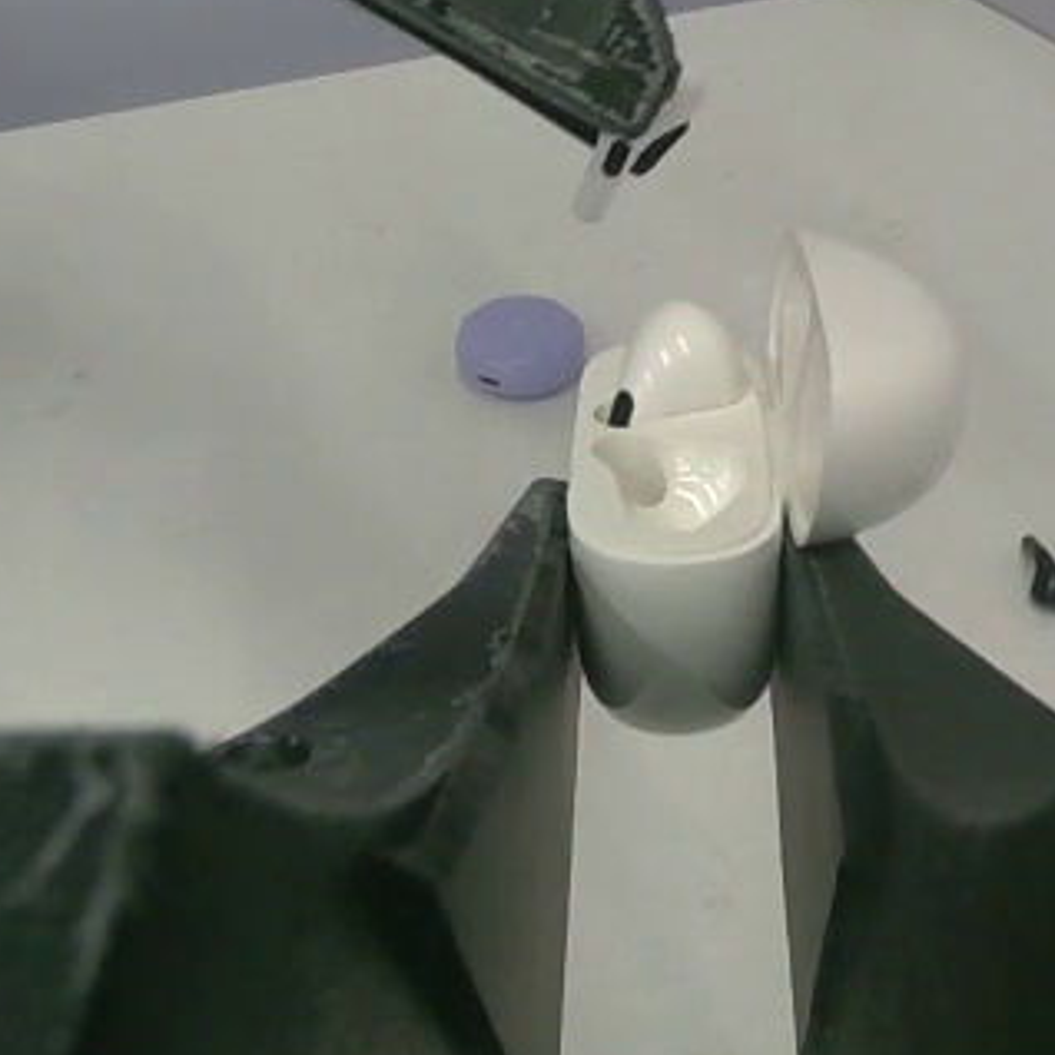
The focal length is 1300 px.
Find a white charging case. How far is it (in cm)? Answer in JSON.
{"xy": [834, 436], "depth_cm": 11.5}
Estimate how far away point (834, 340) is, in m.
0.12
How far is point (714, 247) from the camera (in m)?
0.58
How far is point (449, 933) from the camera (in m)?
0.06
